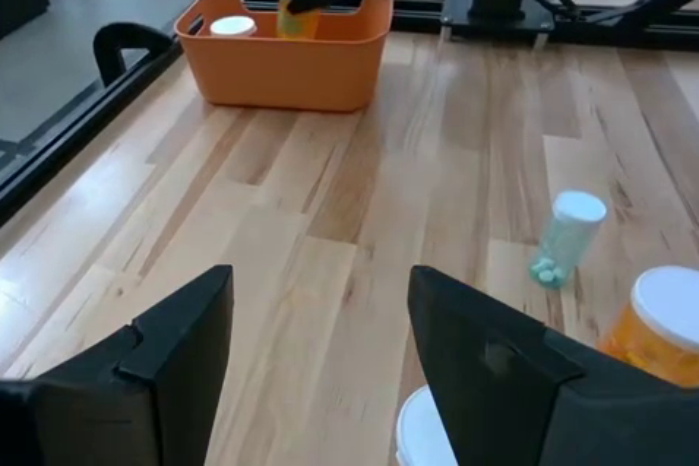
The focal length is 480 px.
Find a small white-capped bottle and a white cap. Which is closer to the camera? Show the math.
Small white-capped bottle: at (581, 211), depth ≈ 26.3 cm
White cap: at (688, 306), depth ≈ 21.0 cm
Comparison: 21.0 < 26.3
Answer: white cap
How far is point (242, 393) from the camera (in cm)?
25.9
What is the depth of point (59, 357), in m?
0.283
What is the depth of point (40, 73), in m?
2.482
